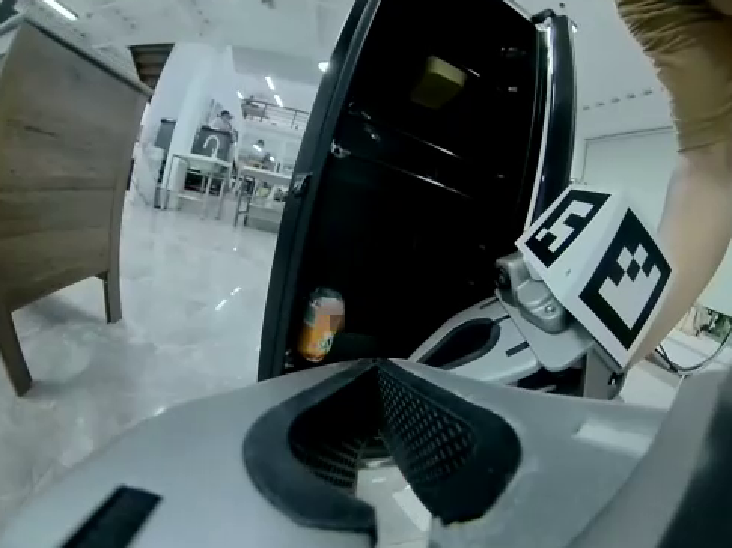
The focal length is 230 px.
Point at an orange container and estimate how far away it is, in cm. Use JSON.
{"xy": [323, 327], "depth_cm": 33.9}
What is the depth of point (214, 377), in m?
0.497
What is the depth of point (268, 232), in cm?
292.7
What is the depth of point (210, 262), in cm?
129.4
